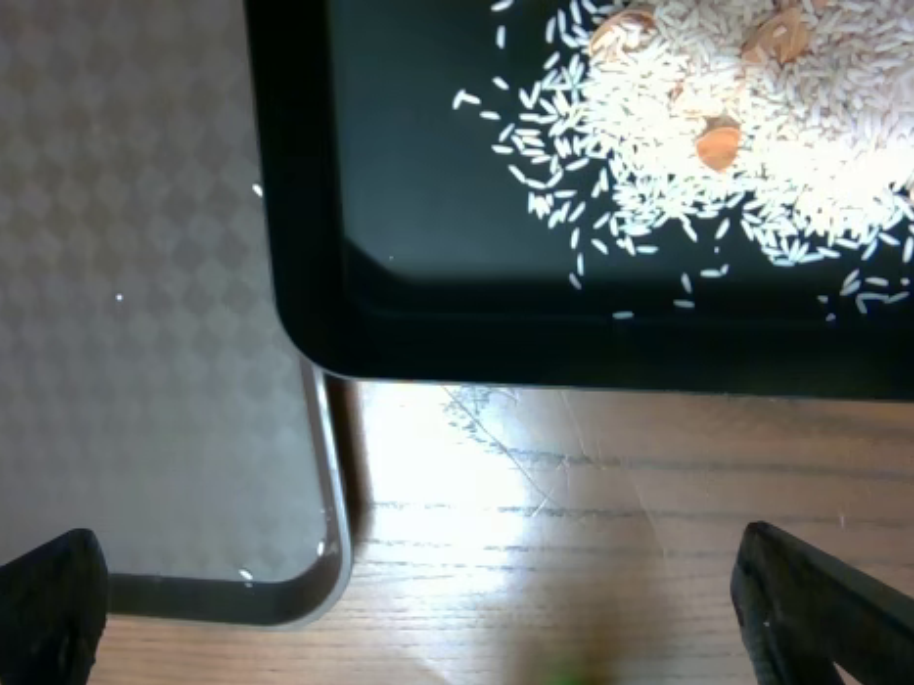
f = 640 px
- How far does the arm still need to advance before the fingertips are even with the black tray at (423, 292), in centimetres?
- 14.2 cm
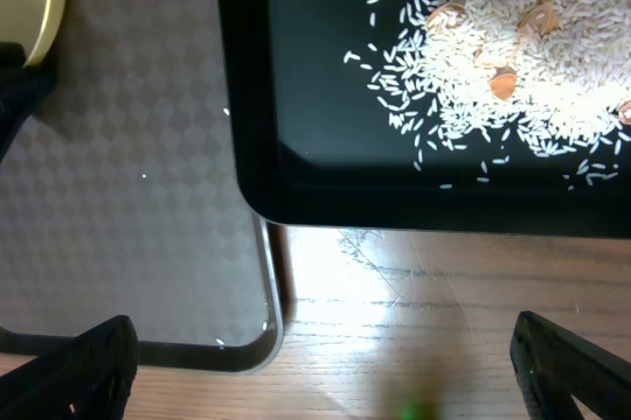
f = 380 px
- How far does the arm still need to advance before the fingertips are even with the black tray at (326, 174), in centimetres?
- 14.1 cm
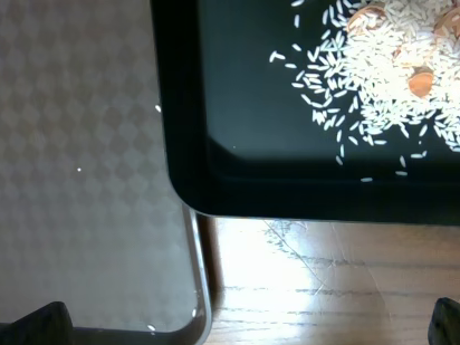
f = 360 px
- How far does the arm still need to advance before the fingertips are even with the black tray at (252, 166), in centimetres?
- 14.2 cm
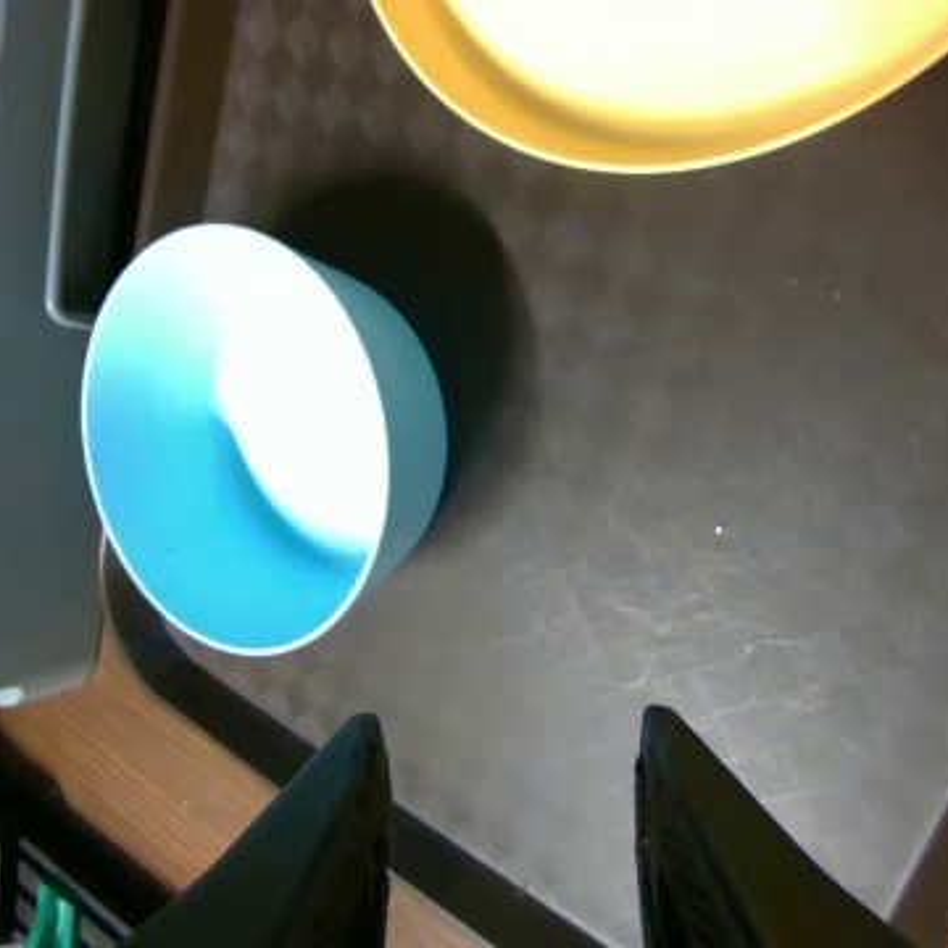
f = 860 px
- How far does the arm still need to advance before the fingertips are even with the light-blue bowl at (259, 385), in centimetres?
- 19.9 cm
